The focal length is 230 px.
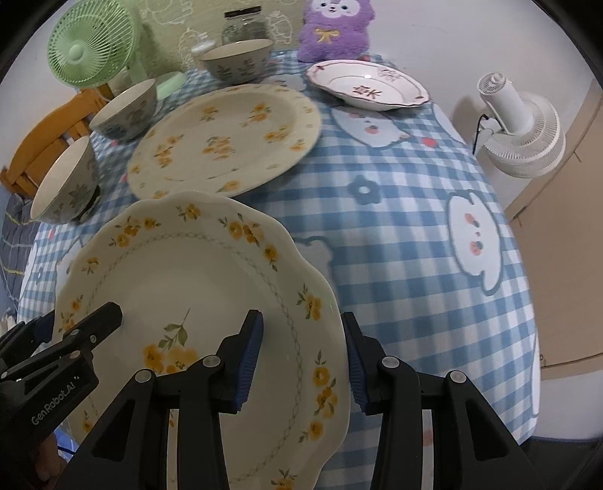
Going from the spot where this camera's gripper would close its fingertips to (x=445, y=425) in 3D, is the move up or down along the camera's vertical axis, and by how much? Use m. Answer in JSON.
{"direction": "down", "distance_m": 0.019}

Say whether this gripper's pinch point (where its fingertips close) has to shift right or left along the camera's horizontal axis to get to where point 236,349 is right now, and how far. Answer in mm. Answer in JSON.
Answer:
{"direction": "left", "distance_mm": 26}

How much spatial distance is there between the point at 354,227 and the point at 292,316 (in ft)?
0.305

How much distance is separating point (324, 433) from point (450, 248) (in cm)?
16.8

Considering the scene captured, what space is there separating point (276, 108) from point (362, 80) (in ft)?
0.600

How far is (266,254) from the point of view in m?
0.125

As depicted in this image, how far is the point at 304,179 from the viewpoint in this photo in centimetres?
19.7

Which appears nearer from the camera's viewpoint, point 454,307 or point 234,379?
point 234,379

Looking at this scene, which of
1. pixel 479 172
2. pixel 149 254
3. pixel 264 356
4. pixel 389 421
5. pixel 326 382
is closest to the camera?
pixel 389 421

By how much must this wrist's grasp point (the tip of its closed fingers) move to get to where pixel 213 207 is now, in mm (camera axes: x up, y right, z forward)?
(67, -53, 2)

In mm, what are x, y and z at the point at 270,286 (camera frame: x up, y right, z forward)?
(-15, -16, 126)

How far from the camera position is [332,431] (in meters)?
0.082

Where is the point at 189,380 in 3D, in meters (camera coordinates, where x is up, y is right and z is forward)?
(-0.040, -0.037, 0.063)

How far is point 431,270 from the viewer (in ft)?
0.525

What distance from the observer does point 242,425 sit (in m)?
0.102

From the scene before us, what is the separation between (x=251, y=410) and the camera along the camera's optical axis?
0.106 meters

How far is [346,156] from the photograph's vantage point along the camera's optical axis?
209 millimetres

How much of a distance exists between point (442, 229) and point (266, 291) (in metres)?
0.156

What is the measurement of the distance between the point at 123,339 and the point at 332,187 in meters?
0.206

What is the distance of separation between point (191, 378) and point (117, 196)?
261 mm

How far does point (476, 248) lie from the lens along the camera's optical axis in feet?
0.542

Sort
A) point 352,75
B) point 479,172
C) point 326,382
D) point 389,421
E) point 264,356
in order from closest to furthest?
point 389,421, point 326,382, point 264,356, point 479,172, point 352,75

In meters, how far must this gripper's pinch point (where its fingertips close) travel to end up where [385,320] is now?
0.061

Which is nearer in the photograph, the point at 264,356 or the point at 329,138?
the point at 264,356

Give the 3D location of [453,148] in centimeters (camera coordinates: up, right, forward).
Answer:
(13.8, 19.2, 22.0)

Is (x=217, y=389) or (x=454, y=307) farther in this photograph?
(x=454, y=307)

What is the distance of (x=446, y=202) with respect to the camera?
0.608 feet
